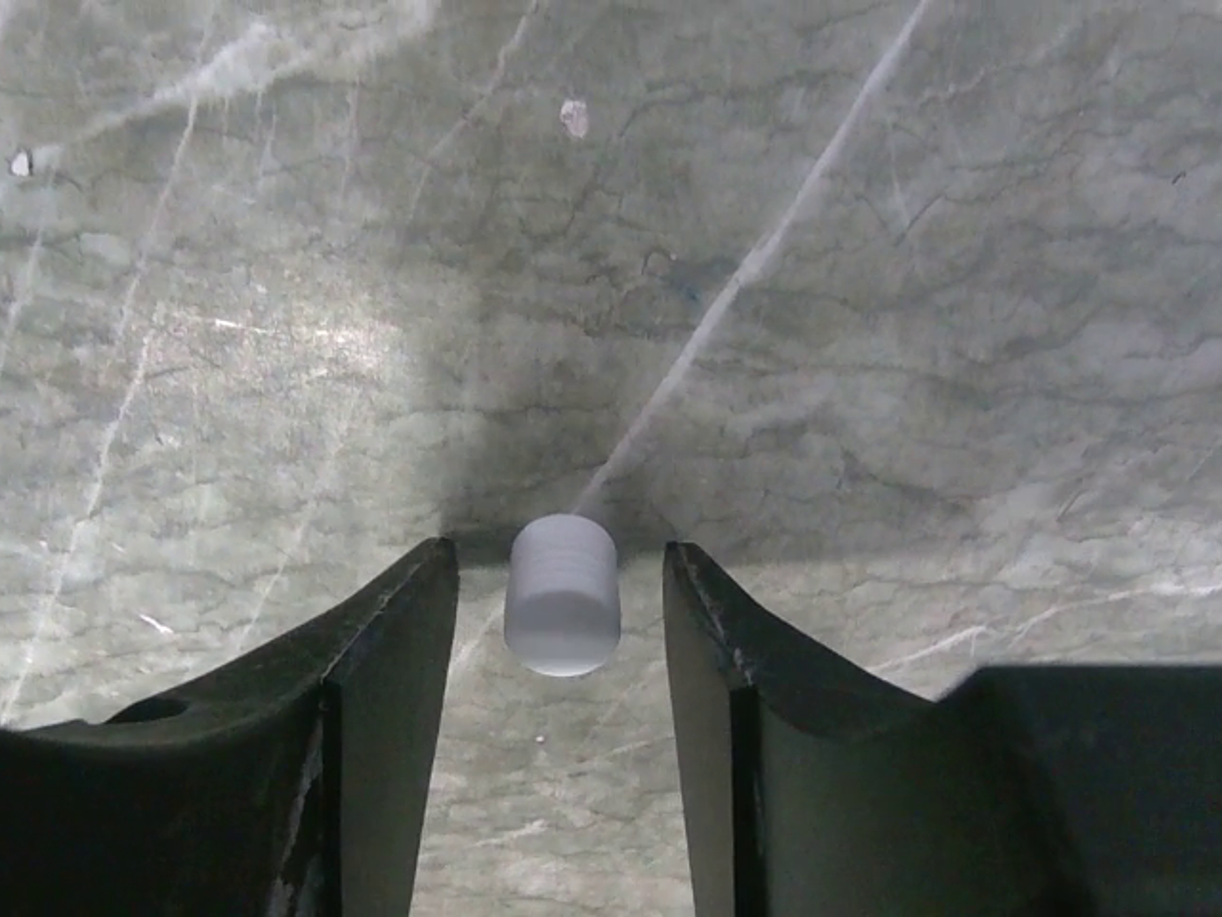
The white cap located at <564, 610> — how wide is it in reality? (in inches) about 0.7 in
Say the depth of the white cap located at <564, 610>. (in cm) about 13.5 cm
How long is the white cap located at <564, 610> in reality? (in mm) about 28 mm
